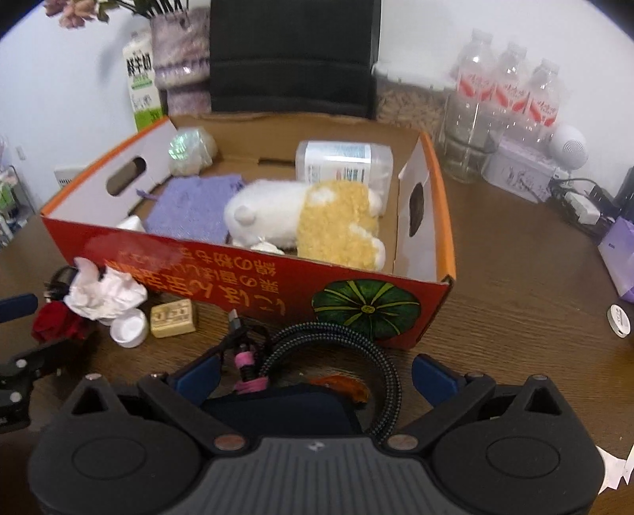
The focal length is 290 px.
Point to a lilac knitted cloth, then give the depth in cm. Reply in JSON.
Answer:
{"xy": [190, 208], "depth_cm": 27.3}

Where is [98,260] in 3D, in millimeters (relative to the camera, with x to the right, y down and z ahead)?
(-179, -20, 191)

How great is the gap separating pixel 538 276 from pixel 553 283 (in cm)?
2.2

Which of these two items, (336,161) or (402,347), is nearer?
(402,347)

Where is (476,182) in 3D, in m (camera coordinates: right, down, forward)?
(0.225, -0.146, 0.357)

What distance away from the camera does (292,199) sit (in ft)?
0.69

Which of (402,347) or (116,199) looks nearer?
(402,347)

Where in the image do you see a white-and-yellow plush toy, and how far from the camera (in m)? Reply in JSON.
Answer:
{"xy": [312, 220], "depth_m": 0.195}

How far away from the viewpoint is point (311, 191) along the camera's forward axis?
0.21 m

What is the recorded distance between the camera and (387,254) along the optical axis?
0.804 ft

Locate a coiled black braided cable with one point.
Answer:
[337, 337]

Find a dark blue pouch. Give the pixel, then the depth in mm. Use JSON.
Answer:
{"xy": [277, 408], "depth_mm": 108}

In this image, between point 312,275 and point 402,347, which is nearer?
point 312,275

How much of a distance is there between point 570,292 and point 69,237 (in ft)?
1.60

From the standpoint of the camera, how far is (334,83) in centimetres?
34.3

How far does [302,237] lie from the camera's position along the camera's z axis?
0.20 metres

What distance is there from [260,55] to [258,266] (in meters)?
0.38

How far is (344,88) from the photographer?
0.35 m

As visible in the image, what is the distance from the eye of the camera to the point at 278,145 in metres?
0.33

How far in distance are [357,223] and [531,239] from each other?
25.1cm

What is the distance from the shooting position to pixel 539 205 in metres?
0.34
